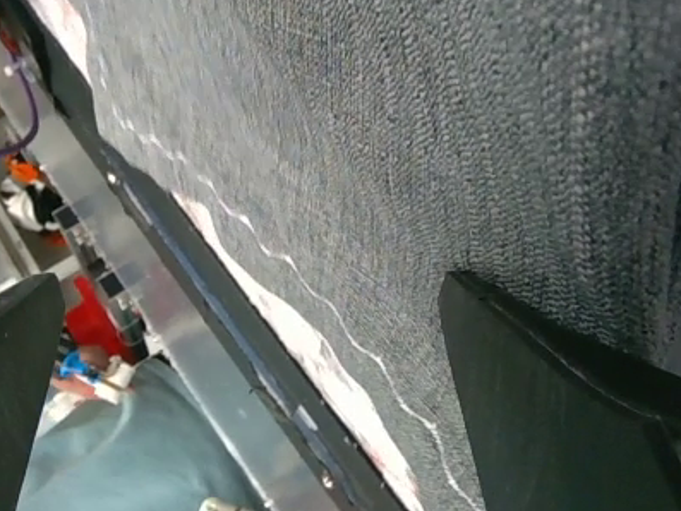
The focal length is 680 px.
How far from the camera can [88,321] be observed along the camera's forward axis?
111.7 centimetres

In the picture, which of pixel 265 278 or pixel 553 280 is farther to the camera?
pixel 265 278

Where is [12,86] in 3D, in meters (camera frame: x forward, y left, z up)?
(0.702, 0.363, 0.186)

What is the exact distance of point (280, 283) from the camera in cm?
25.4

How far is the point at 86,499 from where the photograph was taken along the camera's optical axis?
939 mm

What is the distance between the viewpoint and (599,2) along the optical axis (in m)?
0.078

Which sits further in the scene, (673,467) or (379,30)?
(379,30)

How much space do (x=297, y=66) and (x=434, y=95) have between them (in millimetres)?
43

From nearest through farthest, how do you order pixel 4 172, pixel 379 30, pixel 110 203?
pixel 379 30 → pixel 110 203 → pixel 4 172

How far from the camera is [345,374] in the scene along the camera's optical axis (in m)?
0.272

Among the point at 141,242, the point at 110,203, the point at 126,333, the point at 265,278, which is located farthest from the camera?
the point at 126,333

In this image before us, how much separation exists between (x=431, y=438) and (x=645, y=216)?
0.142m

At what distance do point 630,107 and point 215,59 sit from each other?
0.420 ft

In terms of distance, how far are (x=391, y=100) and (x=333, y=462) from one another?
0.303 metres

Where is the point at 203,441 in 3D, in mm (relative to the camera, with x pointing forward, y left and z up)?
(1016, 206, -277)

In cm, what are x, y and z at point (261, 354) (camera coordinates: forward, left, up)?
(39.4, 4.6, -5.7)

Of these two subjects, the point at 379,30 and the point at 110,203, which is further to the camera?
the point at 110,203

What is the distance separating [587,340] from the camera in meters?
0.105

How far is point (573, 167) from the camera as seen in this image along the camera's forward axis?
0.318 ft

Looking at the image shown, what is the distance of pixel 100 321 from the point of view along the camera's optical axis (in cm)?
111.6

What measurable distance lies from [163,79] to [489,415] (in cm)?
16.1

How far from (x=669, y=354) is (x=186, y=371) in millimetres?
721

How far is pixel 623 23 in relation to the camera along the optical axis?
0.078 meters
